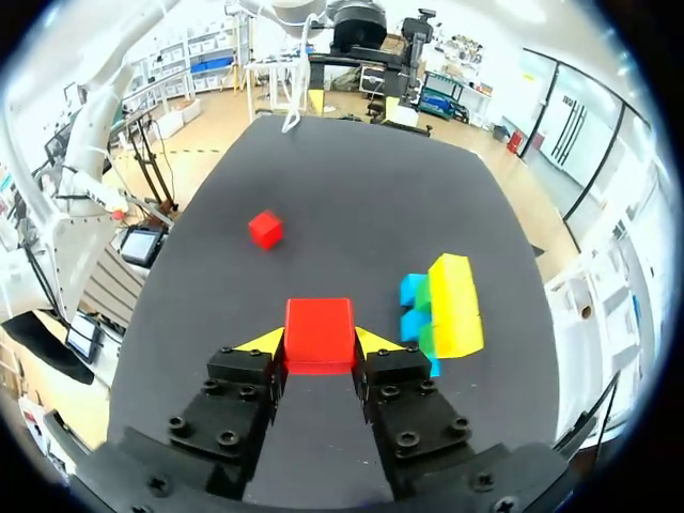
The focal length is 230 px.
* **farther object (the spot at (350, 343) | the spot at (269, 327)):** spot at (269, 327)
* **camera range to the spot at (499, 176) (centimeters):** 199.8
* **the spot at (352, 335) camera range (centimeters):** 8.7
* **the spot at (344, 283) observed depth (centimeters):** 26.1
* **closest to lens, the spot at (394, 201) or the spot at (357, 406):** spot at (357, 406)
* **measured distance the spot at (269, 327) to the spot at (344, 283) (centimeters):** 9.9
